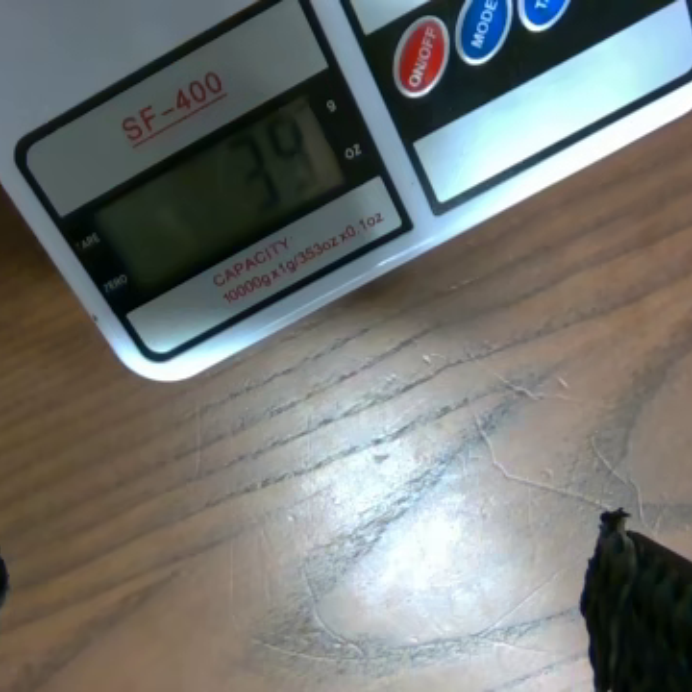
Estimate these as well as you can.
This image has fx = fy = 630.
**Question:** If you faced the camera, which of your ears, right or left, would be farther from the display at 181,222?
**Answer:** Left

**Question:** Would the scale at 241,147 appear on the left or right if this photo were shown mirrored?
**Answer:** Right

